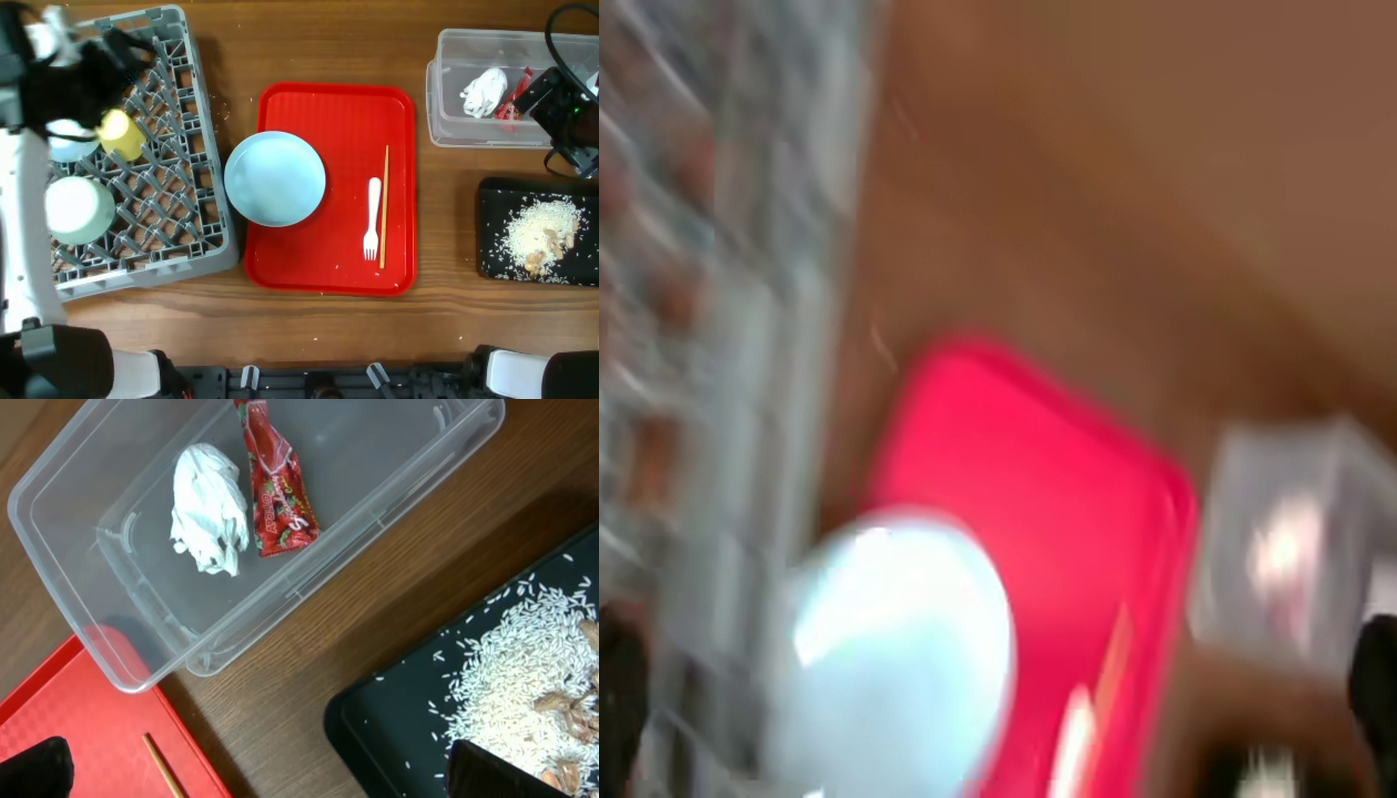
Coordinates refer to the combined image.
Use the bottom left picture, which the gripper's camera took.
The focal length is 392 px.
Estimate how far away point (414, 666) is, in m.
0.298
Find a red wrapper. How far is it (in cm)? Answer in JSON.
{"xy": [274, 477], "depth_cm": 31.5}
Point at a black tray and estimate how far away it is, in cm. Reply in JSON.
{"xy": [383, 724], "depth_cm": 30.5}
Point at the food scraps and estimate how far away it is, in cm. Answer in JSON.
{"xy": [528, 669], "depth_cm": 27.5}
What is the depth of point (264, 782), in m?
0.336
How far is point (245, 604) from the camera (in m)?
0.235
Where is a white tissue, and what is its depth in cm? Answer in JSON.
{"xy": [208, 508], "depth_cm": 31.7}
